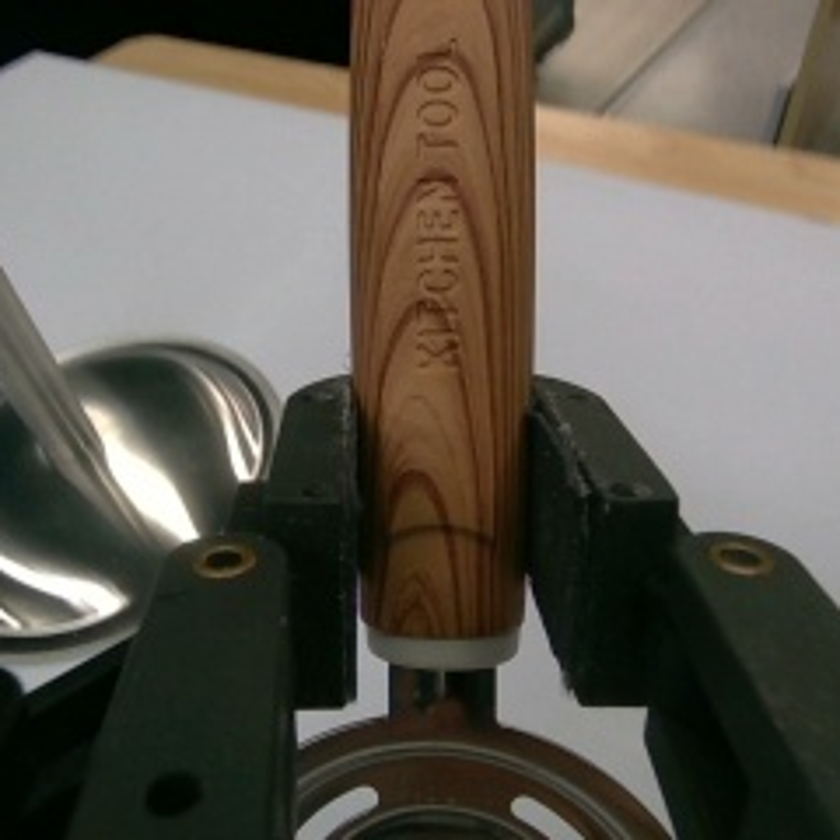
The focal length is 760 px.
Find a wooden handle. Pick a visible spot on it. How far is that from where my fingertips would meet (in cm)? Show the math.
Where the fingertips would meet: at (454, 463), depth: about 11.2 cm
Wooden handle: at (439, 316), depth: about 9.1 cm
Forward = object depth - fingertip depth = 9.1 - 11.2 = -2.1 cm
Right of the fingertips: about -0.3 cm
Down from the fingertips: about -1.9 cm
Distance = sqrt(forward^2 + right^2 + down^2) = sqrt((-2.1)^2 + (-0.3)^2 + (-1.9)^2) = 2.8 cm
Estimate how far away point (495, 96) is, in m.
0.089
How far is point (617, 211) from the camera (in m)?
0.362
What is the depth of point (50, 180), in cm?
45.5
